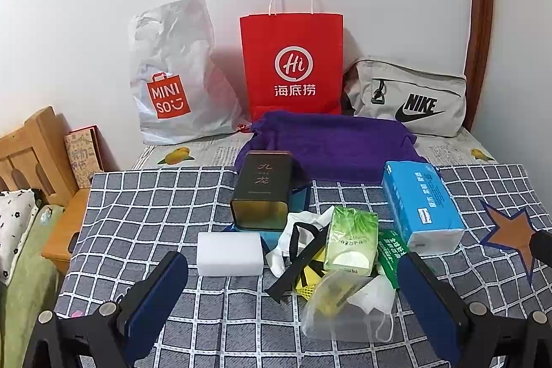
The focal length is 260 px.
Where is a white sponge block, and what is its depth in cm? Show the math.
Position in the image: (223, 253)
Endpoints: (196, 254), (263, 254)
Apparent size = 263 - 196 = 67 px
Physical size ≈ 8.0 cm
Depth = focal length × physical size / apparent size = 260 × 8.0 / 67 = 31.0 cm
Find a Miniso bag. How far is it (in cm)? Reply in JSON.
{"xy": [183, 97], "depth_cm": 47.6}
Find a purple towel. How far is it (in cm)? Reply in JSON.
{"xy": [335, 148], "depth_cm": 53.1}
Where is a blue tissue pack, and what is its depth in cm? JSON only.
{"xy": [427, 222], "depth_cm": 29.7}
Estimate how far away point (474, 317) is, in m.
0.06
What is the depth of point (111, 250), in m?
0.32
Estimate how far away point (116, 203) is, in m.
0.40
